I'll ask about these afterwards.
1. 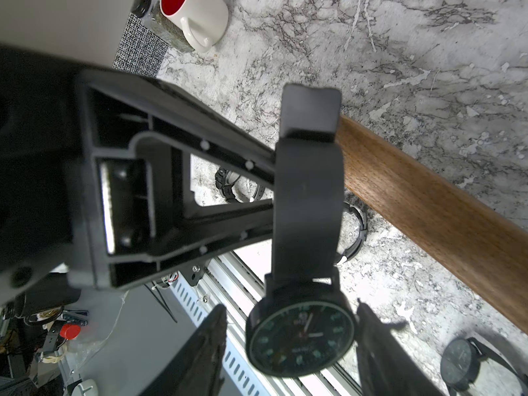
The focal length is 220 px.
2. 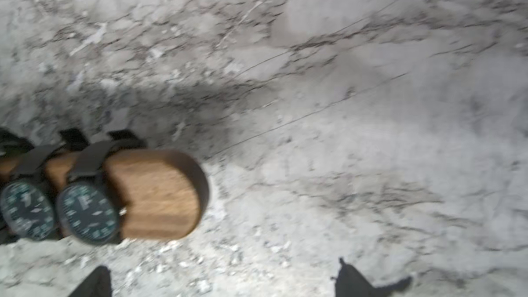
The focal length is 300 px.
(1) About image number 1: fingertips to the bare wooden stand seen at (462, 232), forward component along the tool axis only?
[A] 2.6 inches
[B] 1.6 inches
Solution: A
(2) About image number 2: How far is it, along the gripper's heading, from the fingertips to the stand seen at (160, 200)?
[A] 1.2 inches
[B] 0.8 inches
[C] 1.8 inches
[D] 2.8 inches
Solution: D
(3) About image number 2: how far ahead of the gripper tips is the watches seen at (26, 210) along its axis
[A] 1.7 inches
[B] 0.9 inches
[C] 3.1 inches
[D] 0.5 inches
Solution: C
